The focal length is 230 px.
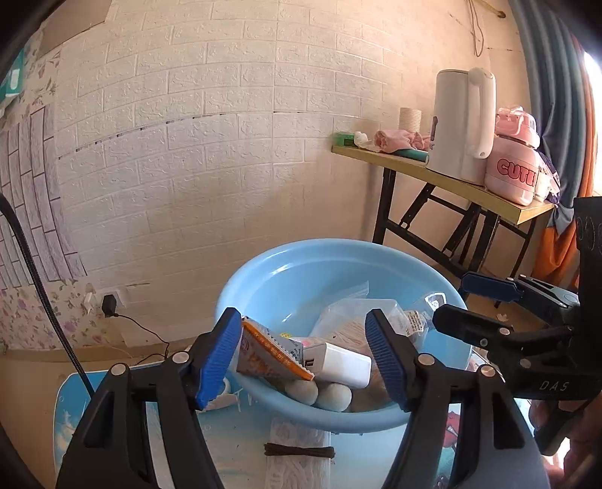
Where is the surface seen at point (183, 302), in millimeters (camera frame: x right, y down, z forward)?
(-424, 184, 732)

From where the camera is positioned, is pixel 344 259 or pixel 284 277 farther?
pixel 344 259

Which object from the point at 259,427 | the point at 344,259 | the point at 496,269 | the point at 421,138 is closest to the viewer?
the point at 259,427

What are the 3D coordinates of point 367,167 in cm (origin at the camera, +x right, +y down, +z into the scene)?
(23.6, -30.2, 77.1)

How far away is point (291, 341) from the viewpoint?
0.144 metres

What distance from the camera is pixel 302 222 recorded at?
0.776m

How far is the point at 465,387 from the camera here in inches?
2.22

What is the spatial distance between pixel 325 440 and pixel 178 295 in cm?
72.2

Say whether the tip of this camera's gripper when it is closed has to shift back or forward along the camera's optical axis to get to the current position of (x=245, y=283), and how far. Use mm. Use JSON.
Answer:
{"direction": "forward", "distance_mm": 110}

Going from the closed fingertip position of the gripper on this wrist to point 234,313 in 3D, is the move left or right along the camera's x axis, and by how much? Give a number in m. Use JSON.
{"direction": "left", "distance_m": 0.034}

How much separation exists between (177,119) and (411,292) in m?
0.646

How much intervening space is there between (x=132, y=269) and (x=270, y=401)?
0.708 meters

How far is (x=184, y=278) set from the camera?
0.691 metres

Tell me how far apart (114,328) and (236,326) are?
0.922m

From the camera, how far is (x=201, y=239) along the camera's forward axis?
2.163 ft

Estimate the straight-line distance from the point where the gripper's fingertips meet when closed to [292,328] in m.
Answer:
0.167

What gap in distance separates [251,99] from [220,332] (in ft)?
2.067

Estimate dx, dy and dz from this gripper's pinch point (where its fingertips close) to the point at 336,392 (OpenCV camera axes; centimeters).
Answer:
(2.3, 6.1, 0.4)

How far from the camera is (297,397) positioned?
0.128 m

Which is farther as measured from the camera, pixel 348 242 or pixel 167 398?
pixel 348 242

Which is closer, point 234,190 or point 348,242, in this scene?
point 348,242

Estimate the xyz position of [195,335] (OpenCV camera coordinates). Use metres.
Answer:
(-0.432, 0.340, 0.817)

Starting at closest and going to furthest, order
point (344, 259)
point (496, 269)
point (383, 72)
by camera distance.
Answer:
1. point (344, 259)
2. point (383, 72)
3. point (496, 269)

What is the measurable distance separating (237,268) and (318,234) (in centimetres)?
30.9

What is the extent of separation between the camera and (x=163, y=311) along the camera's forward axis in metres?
0.711

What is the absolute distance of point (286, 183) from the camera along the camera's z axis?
0.687 metres

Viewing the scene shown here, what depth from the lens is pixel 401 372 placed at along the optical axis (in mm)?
69
